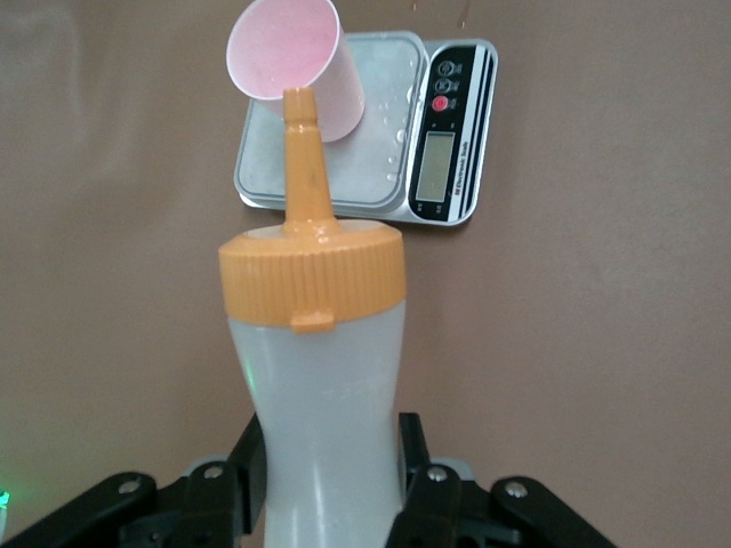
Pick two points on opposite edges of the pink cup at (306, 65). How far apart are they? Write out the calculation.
Physical size ≈ 7.3 cm
Opposite edges: (240, 89), (350, 51)
Size in the image = √((350 - 240)² + (89 - 51)²) = 116 px
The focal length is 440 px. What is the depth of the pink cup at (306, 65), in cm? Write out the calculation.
Depth = focal length × physical size / size in the image = 440 × 7.3 / 116 = 27.7 cm
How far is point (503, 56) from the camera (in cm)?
35.4
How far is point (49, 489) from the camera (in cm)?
42.9
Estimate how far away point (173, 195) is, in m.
0.435
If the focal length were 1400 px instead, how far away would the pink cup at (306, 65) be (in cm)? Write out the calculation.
Depth = focal length × physical size / size in the image = 1400 × 7.3 / 116 = 88.1 cm
